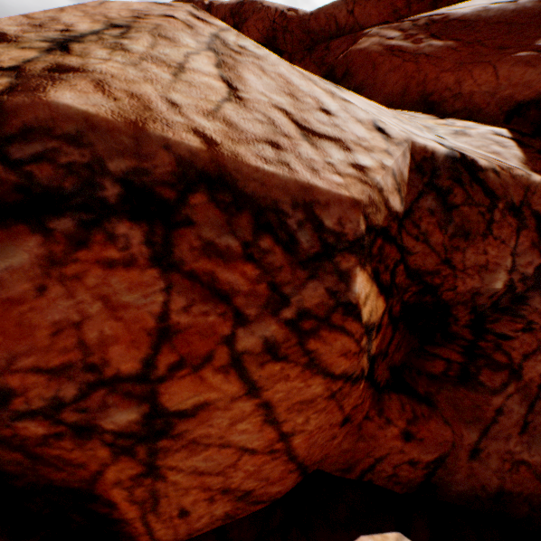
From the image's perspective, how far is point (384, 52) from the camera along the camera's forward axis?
31.9 feet

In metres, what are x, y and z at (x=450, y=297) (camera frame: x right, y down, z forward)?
(2.90, 0.44, 4.60)

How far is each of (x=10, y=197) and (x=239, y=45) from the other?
12.2 ft

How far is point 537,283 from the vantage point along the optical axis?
15.8ft

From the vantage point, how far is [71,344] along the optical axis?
2553mm

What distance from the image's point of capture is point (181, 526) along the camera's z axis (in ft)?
11.4

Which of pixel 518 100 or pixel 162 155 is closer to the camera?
pixel 162 155

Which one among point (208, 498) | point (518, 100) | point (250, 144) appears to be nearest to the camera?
point (250, 144)

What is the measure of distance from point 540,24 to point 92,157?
39.0ft

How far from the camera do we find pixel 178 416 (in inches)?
111

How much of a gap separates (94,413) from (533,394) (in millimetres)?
6102

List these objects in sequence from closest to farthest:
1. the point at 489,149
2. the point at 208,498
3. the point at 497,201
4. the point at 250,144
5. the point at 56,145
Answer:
the point at 56,145 < the point at 250,144 < the point at 208,498 < the point at 497,201 < the point at 489,149

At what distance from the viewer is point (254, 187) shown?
299 cm

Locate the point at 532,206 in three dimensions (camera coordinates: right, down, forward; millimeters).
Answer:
(4721, -1143, 5133)

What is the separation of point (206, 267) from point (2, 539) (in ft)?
11.1

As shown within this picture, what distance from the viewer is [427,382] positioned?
486cm

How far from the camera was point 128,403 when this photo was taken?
2.66 meters

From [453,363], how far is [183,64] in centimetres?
597

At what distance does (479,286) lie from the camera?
4573mm

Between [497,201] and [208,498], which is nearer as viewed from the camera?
[208,498]

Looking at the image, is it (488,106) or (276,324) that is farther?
(488,106)

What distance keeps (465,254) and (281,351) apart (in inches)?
143

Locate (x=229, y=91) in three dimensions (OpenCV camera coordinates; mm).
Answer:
(-496, -2161, 3566)
